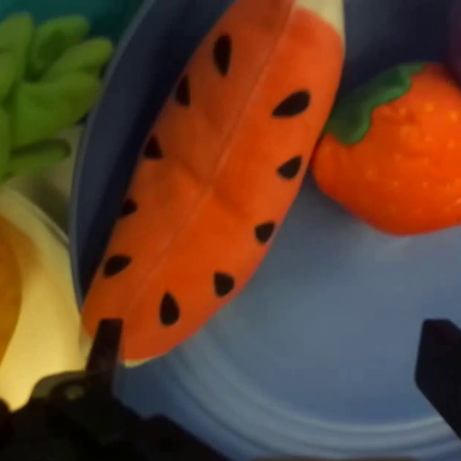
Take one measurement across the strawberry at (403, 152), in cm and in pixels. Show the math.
Physical size ≈ 5.5 cm
Opposite edges: (376, 229), (435, 66)
Apparent size = sqrt((435 - 376)^2 + (229 - 66)^2) = 173 px
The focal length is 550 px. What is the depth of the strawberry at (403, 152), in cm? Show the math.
Depth = focal length * physical size / apparent size = 550 * 5.5 / 173 = 17.5 cm
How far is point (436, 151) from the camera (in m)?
0.168
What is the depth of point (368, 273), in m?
0.231
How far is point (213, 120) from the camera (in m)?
0.166
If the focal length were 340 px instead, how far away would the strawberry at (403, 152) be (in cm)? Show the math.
Depth = focal length * physical size / apparent size = 340 * 5.5 / 173 = 10.8 cm
